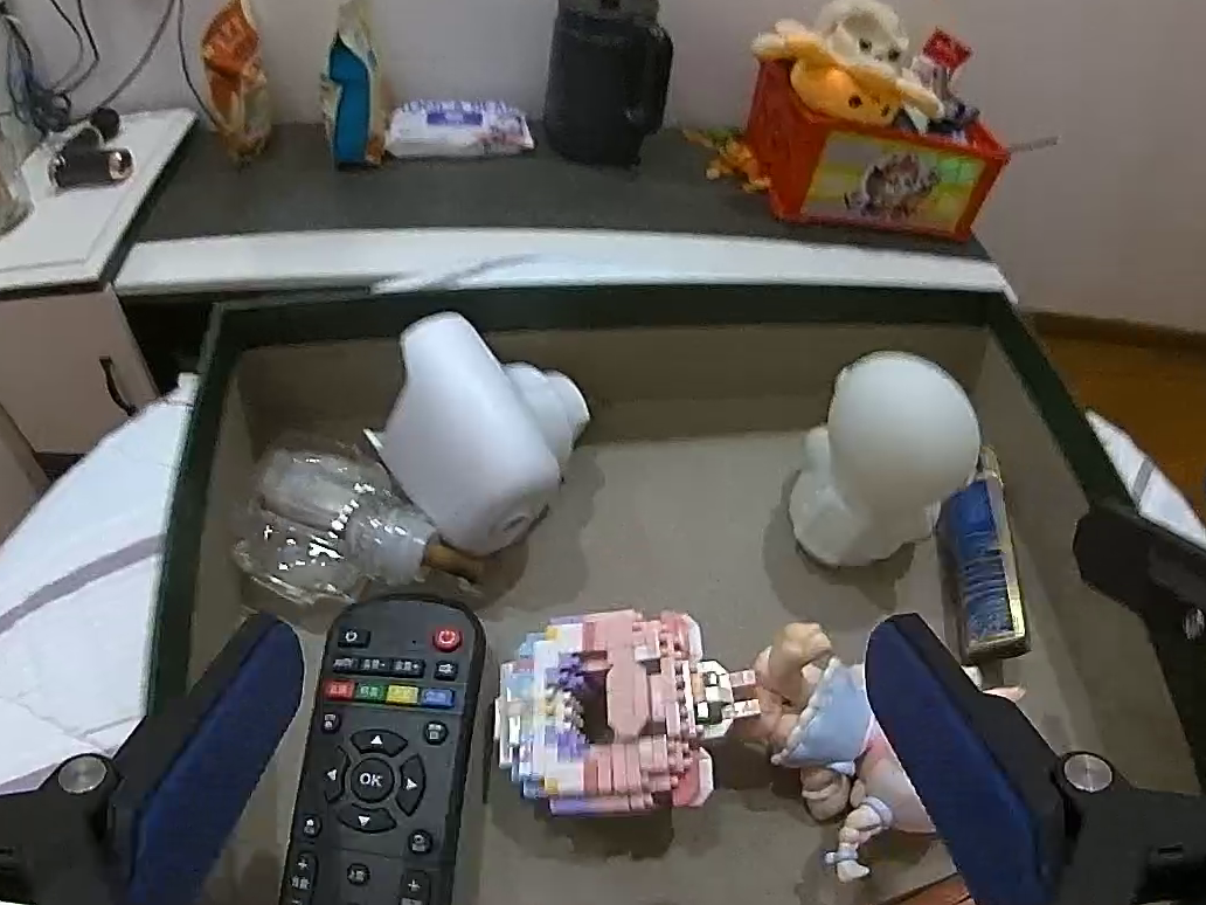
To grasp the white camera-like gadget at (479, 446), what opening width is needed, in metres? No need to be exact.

Just about 0.05 m.

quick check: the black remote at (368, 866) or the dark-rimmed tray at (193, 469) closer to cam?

That's the black remote.

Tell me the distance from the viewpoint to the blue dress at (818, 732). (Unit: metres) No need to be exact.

Depth: 0.16 m.

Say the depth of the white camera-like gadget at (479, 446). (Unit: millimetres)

185 mm.

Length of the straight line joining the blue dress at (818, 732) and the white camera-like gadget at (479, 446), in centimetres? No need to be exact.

It comes to 11 cm.

